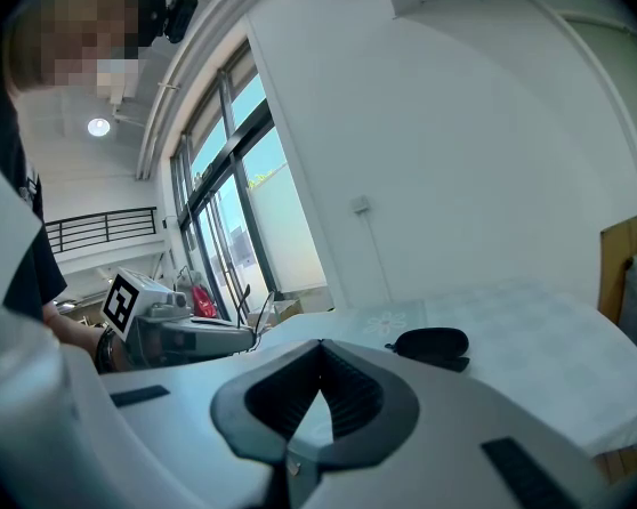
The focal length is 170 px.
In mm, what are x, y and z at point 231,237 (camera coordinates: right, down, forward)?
(-1187, -227, 2209)

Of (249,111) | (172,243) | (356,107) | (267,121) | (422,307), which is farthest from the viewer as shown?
(172,243)

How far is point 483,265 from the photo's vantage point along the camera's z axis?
63.2 centimetres

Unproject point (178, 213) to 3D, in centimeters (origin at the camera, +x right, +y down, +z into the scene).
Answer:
(-312.7, -91.3, 322.7)

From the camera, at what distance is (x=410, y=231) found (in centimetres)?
80.9

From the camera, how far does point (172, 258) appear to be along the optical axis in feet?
10.47

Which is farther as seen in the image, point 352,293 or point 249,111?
point 249,111

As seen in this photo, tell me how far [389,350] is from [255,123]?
7.103 feet

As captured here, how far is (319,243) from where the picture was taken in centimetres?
109.0

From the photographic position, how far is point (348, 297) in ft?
3.50

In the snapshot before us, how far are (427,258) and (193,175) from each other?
400.1 cm

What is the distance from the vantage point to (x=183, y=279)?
2507mm

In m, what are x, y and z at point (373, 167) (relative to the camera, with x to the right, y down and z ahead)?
(0.294, -0.471, 0.844)

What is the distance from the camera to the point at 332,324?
2.248 feet

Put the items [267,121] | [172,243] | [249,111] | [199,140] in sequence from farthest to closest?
[172,243], [199,140], [249,111], [267,121]

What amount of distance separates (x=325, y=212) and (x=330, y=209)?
0.122 ft

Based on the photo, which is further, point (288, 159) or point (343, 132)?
point (288, 159)

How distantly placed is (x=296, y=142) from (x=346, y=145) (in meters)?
0.38

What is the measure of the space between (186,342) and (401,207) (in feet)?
3.06

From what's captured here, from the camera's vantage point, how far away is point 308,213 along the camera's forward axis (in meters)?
1.09

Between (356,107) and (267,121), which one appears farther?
(267,121)

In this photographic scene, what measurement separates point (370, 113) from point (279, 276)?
1654 millimetres

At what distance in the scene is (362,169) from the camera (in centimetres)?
88.0
